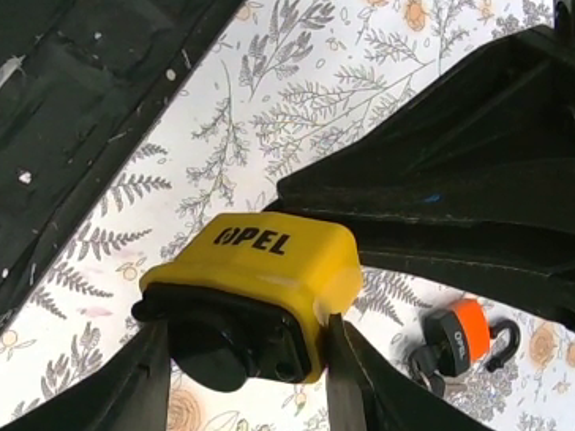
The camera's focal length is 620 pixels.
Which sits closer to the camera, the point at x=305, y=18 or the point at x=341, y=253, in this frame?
the point at x=341, y=253
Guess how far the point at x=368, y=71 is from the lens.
about 430 mm
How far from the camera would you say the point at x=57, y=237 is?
about 335 mm
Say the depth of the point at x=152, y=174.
about 358 mm
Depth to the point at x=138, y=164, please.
about 355 mm
